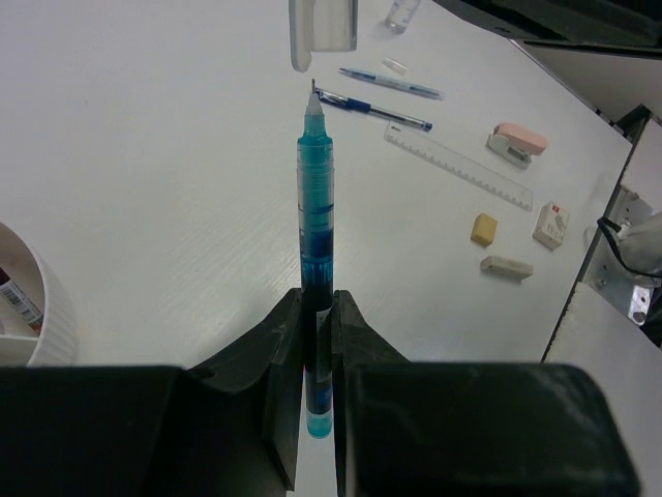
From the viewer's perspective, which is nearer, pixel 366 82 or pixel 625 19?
pixel 625 19

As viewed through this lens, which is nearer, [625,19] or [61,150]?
[625,19]

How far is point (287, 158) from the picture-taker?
1.390ft

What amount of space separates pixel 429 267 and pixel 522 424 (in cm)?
40.3

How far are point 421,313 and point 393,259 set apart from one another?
2.39 inches

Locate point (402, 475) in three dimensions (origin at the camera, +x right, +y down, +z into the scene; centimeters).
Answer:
(0.5, 1.6, 2.9)

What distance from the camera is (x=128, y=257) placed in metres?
0.335

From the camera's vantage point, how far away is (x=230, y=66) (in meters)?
0.449

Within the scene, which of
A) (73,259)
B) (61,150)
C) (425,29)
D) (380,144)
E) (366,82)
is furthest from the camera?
(425,29)

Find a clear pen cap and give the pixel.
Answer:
(322, 29)

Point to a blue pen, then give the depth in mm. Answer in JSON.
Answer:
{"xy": [316, 228], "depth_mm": 109}

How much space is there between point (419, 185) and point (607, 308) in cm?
26.9

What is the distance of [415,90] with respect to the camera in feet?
1.733

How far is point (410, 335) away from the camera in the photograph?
0.386 m

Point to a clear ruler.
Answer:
[459, 163]

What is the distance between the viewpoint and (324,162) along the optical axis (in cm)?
10.0

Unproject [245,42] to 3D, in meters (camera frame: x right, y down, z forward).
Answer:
(-0.104, -0.247, 0.471)

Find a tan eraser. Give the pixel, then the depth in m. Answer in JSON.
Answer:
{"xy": [483, 228], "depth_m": 0.457}

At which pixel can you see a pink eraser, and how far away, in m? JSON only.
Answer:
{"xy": [518, 141], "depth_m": 0.509}

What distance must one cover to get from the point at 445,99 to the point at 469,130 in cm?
5.4

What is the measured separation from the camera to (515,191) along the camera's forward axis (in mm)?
512

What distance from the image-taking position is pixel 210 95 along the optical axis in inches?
16.75
